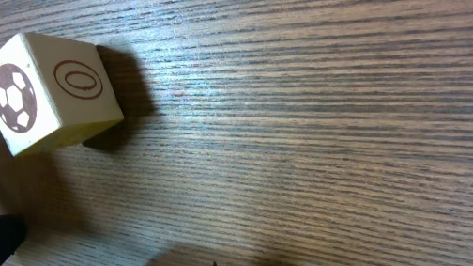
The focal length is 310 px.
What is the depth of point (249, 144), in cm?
10.0
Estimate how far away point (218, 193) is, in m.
0.11
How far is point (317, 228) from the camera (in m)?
0.10
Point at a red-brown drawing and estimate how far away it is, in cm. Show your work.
Location: (15, 101)
Edges: (8, 64), (20, 132)
Apparent span = √((20 − 8)² + (132 − 64)²) = 69 px
Actual span ≈ 2.1 cm
Distance from the camera = focal length × actual span / apparent span = 310 × 2.1 / 69 = 9.4 cm
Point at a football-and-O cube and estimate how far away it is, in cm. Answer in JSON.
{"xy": [44, 83], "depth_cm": 9.1}
